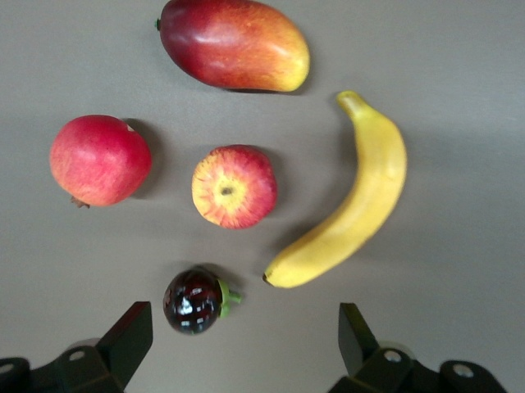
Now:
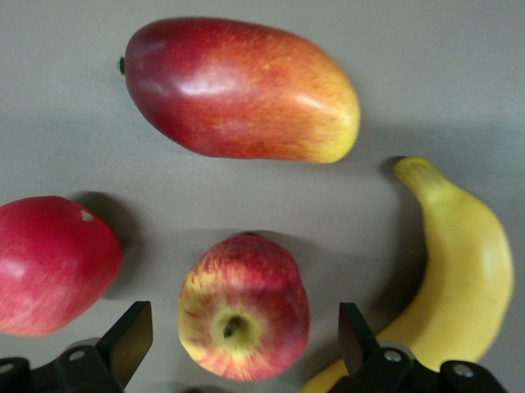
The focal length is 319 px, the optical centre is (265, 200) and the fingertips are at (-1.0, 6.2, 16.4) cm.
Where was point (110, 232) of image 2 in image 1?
[144, 142]
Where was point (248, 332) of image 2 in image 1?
[237, 193]
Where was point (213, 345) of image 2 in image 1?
[215, 200]
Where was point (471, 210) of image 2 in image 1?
[381, 122]
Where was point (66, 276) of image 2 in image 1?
[122, 159]
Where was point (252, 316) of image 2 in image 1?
[239, 181]
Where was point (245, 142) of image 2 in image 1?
[236, 73]
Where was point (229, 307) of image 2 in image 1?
[225, 175]
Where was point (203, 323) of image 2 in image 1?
[209, 185]
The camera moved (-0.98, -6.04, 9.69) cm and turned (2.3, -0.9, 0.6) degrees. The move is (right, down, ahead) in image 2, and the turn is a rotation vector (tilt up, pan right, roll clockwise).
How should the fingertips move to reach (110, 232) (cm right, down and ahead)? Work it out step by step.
Same point in image 1: (144, 142)
Lens distortion: small
Corrected for the turn = (144, 142) rotated by (-2.3, 0.9, -0.6) degrees = (150, 157)
Parallax in y = 157 − 232 = -75 px
Pixels from centre = 157 − 200 = -43 px
Depth = (focal length × move down − pixels from centre × move ahead) / parallax = (319 × (-6.04) − (-43) × 9.69) / (-75) = (-1926.76 − (-416.67)) / (-75) = -1510.09 / (-75) = 20.1 cm
Right of the camera = (x − centre x) × depth / focal length = (110 − 265) × 20.1 / 319 = -9.8 cm
Down from the camera = (y − centre y) × depth / focal length = (232 − 200) × 20.1 / 319 = 2.0 cm
Offset = (right, down, depth) − fingertips = (-9.8, 2.0, 20.1) − (-1.0, 6.2, 16.4) = (-8.8, -4.2, 3.7) cm
Is that point where the fingertips would close? no
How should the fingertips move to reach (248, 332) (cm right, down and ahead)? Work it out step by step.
Same point in image 1: (237, 193)
Lens distortion: small
Corrected for the turn = (237, 193) rotated by (-2.3, 0.9, -0.6) degrees = (242, 206)
Parallax in y = 206 − 332 = -126 px
Pixels from centre = 206 − 200 = 6 px
Depth = (focal length × move down − pixels from centre × move ahead) / parallax = (319 × (-6.04) − 6 × 9.69) / (-126) = (-1926.76 − 58.14) / (-126) = -1984.9 / (-126) = 15.8 cm
Right of the camera = (x − centre x) × depth / focal length = (248 − 265) × 15.8 / 319 = -0.8 cm
Down from the camera = (y − centre y) × depth / focal length = (332 − 200) × 15.8 / 319 = 6.5 cm
Offset = (right, down, depth) − fingertips = (-0.8, 6.5, 15.8) − (-1.0, 6.2, 16.4) = (0.2, 0.3, -0.6) cm
Is that point where the fingertips would close? yes
